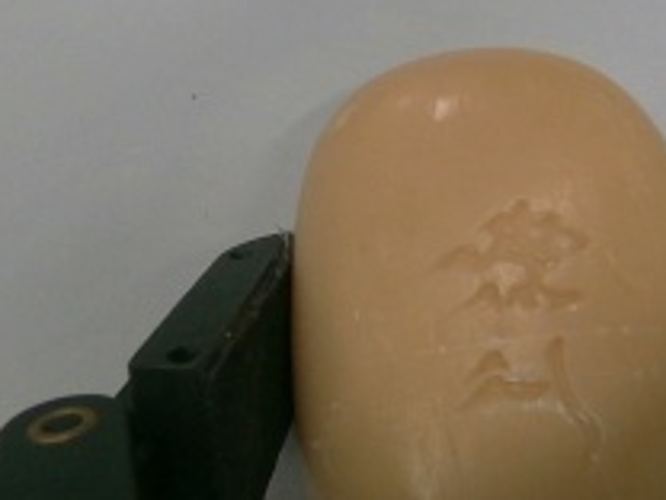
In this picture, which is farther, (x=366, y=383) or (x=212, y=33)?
(x=212, y=33)

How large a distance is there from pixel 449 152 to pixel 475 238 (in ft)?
0.041

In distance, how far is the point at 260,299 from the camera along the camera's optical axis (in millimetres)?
82

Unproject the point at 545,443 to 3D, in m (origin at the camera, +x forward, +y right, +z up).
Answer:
(0.069, 0.022, -0.020)

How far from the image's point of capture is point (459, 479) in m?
0.069

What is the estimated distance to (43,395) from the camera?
0.111 metres

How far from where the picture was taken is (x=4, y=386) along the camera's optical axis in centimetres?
11.3

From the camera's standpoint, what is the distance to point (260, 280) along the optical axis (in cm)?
8.5

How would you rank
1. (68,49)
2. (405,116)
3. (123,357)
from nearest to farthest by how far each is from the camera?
1. (405,116)
2. (123,357)
3. (68,49)

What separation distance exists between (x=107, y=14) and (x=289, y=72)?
0.122 ft

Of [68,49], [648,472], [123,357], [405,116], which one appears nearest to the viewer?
[648,472]

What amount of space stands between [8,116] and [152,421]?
8.2 centimetres

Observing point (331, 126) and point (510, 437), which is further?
point (331, 126)

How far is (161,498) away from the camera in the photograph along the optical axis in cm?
7.1

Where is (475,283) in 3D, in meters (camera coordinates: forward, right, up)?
(0.076, 0.016, -0.004)

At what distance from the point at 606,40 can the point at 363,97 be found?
0.055 m

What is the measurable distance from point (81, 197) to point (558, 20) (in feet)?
0.292

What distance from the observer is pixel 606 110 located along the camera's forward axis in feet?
0.279

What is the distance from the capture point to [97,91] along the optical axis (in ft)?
0.425

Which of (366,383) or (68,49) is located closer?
(366,383)

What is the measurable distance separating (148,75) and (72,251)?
0.034 meters

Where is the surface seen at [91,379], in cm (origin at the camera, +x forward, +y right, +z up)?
(11.1, -3.6, -1.9)

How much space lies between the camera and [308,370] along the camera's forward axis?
0.271 feet
